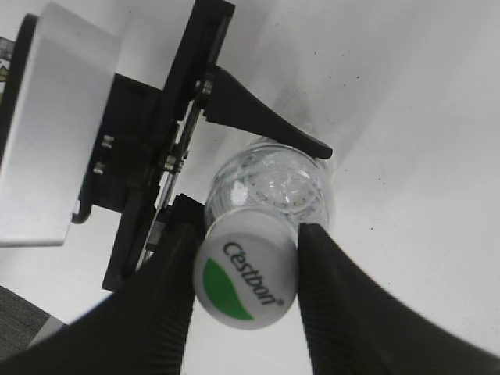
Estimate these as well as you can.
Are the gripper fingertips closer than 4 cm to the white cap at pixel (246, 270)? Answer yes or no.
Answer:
Yes
